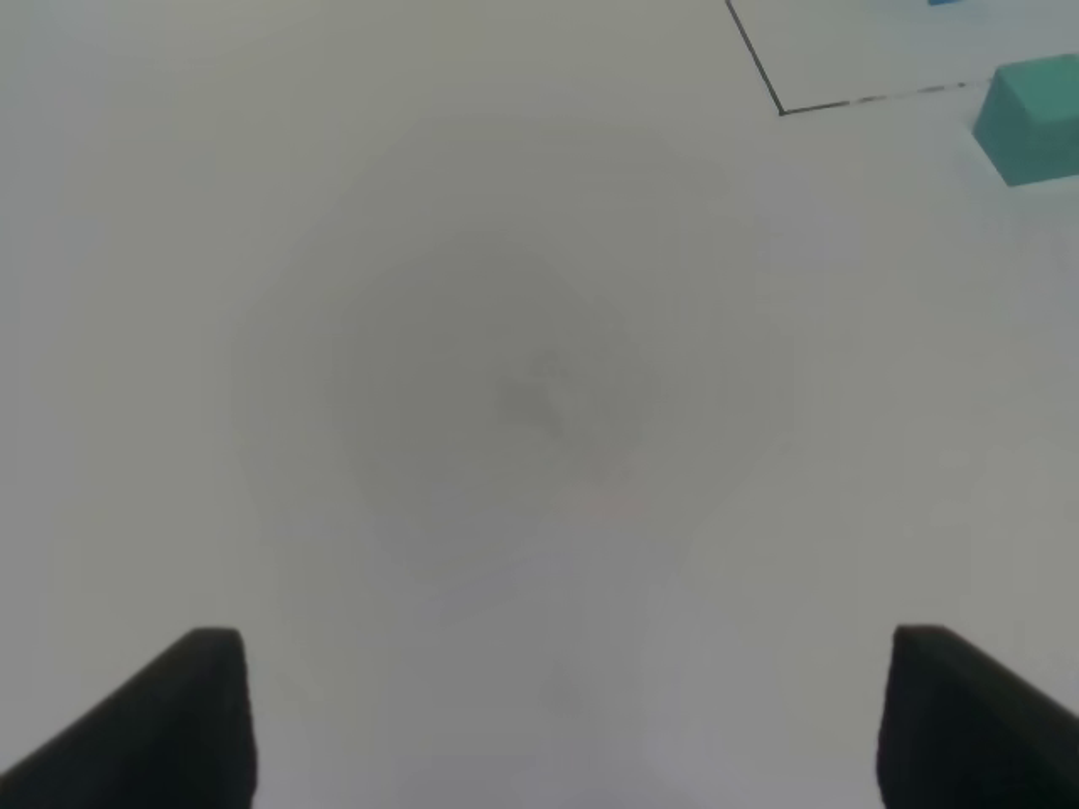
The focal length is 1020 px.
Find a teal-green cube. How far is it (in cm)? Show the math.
Pixel: (1029, 122)
Edge pixels: (1026, 63), (1026, 182)
Apparent size = 182 − 63 = 119 px
Actual size ≈ 5.5 cm
Distance = focal length × actual size / apparent size = 1020 × 5.5 / 119 = 47.1 cm
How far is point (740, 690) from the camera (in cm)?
35.1
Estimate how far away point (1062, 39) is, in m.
0.538
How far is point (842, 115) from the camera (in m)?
0.514
